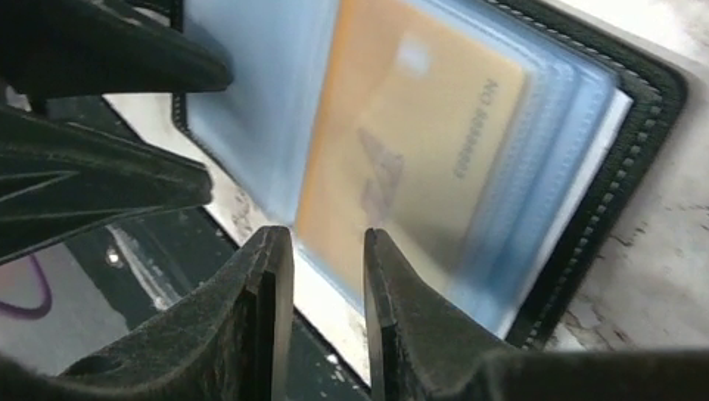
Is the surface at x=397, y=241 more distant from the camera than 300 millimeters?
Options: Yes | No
No
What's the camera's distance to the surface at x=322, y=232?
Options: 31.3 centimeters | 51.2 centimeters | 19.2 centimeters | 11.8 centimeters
19.2 centimeters
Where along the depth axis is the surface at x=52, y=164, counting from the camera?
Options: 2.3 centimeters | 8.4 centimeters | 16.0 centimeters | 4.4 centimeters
16.0 centimeters
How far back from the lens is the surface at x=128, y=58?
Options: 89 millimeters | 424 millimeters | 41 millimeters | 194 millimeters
194 millimeters
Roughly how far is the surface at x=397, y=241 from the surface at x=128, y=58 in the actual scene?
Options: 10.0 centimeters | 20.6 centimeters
10.0 centimeters
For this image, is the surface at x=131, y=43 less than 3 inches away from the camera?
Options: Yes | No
No
